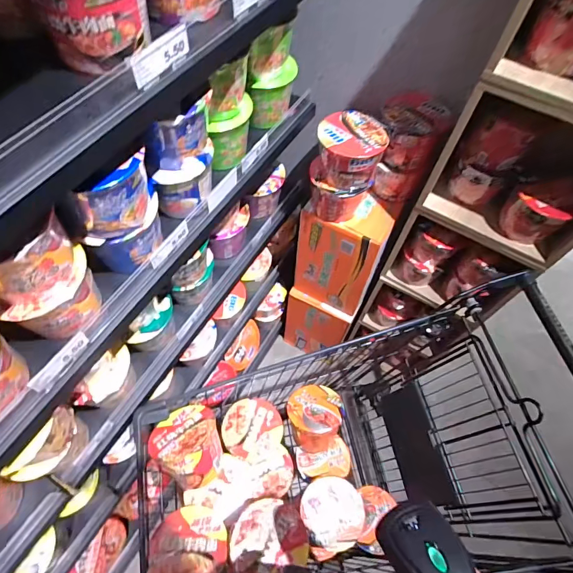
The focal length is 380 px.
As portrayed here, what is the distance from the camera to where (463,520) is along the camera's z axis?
2.567ft

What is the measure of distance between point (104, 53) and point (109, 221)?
0.192m

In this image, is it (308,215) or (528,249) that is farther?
(308,215)

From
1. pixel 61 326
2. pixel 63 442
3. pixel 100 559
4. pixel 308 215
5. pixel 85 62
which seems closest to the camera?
pixel 85 62

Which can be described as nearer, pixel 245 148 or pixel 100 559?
pixel 245 148

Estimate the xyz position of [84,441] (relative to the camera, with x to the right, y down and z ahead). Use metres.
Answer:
(-0.388, 0.297, 0.735)

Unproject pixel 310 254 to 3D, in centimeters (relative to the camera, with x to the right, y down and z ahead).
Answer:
(6.8, -9.2, 109.2)

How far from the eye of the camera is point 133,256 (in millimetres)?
586

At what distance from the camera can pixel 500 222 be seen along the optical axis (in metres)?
0.814

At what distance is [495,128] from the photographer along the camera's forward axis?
2.266 ft

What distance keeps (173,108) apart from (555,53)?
1.852 feet

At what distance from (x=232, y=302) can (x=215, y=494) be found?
52.1 cm

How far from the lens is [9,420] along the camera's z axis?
50.6 centimetres

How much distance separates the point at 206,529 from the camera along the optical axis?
686 millimetres

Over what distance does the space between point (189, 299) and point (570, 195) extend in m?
0.789

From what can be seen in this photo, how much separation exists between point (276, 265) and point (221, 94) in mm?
724

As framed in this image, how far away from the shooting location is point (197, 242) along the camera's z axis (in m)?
0.720

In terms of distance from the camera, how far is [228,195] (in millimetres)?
740

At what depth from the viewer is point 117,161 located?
45.3 centimetres

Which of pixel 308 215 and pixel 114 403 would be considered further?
pixel 308 215

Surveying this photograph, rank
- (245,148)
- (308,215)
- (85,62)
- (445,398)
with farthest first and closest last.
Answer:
(308,215) → (445,398) → (245,148) → (85,62)

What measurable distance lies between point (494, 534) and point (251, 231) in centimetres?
82.8

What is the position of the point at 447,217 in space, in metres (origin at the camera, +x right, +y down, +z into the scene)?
(0.346, -0.147, 0.822)
